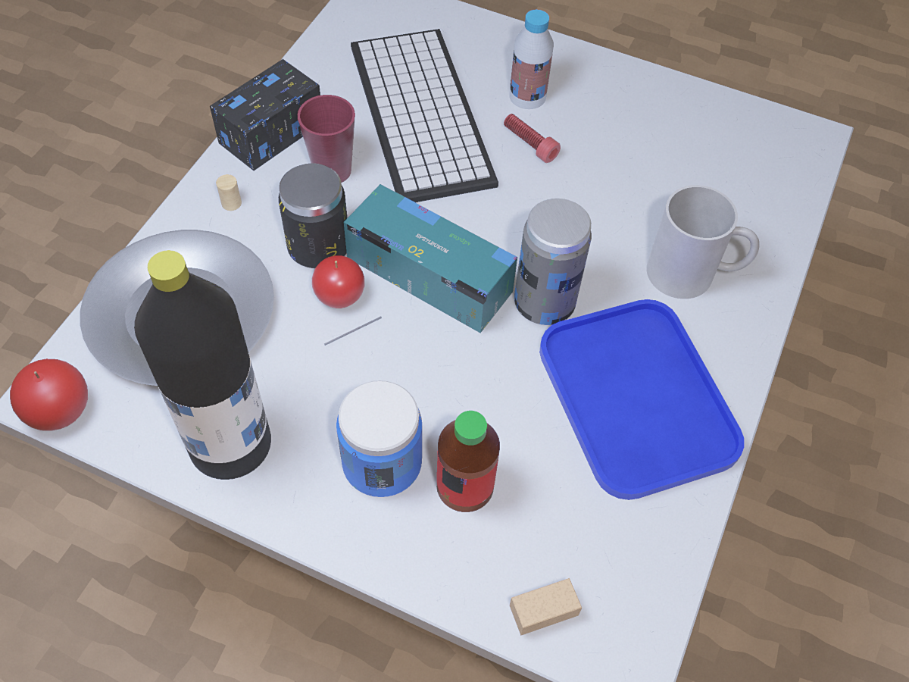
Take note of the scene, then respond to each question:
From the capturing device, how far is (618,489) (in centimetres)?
100.6

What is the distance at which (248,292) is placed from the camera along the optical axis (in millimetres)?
1133

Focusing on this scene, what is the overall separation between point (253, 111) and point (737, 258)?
24.73 inches

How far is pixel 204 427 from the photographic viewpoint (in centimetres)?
91.8

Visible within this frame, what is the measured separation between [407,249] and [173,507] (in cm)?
37.6

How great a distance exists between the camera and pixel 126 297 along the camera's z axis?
113.0cm

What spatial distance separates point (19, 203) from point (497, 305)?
1.403 m

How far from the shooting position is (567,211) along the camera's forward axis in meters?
1.034

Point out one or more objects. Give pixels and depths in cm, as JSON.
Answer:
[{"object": "bottle", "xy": [532, 62], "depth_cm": 125.8}]

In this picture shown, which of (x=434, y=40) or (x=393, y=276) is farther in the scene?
(x=434, y=40)

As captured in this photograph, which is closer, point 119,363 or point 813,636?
point 119,363

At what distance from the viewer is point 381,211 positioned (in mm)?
1130

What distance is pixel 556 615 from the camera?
92.1 cm

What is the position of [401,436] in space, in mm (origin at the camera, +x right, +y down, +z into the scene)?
(-51, 92, 929)

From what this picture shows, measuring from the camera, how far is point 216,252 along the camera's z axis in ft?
3.811

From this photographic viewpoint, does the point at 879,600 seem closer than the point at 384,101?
No

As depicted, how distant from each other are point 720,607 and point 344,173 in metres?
0.986

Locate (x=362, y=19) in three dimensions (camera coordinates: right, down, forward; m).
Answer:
(-0.134, -0.469, 1.417)
